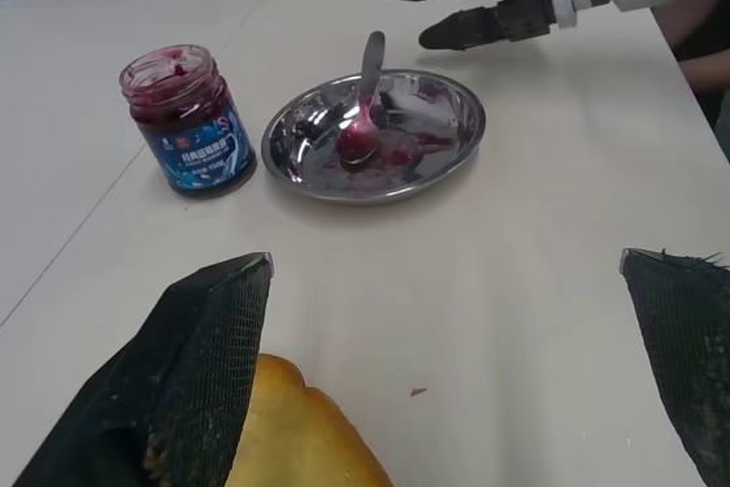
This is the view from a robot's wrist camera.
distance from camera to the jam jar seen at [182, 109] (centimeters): 27.9
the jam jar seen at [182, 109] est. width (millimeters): 52
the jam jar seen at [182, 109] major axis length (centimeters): 8.9
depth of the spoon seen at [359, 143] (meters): 0.337
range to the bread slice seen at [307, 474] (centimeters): 17.5
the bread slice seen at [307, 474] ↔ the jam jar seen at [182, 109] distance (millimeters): 201
